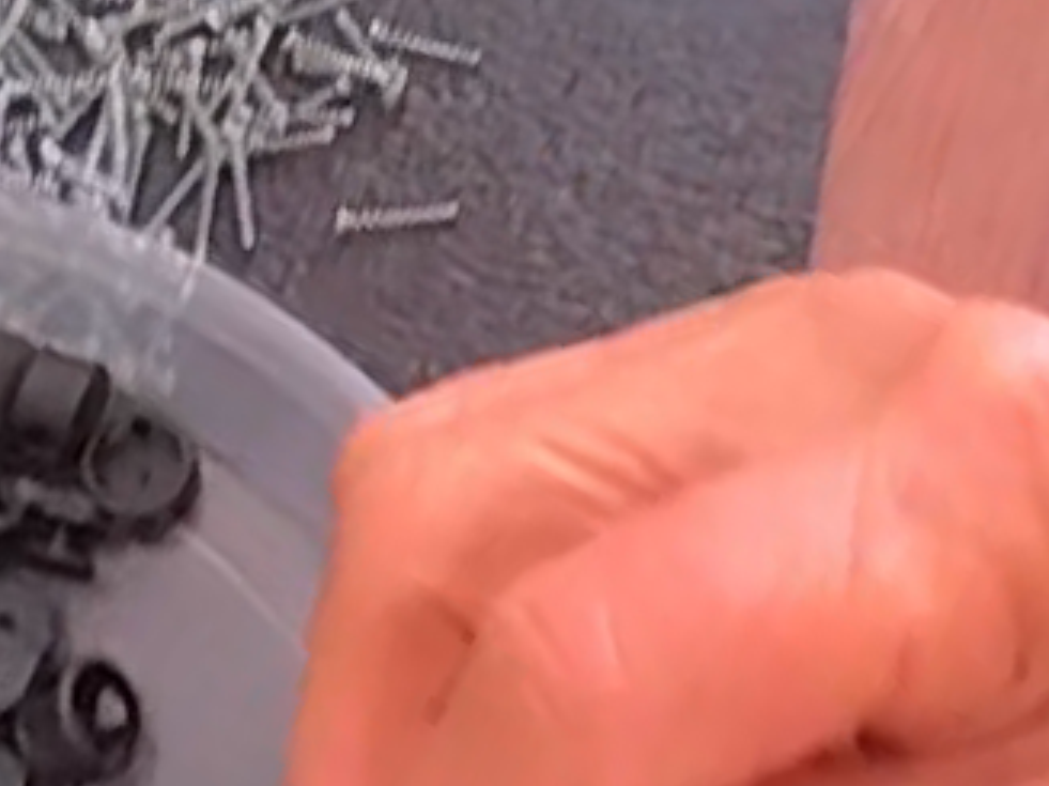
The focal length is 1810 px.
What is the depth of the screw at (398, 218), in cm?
29.8
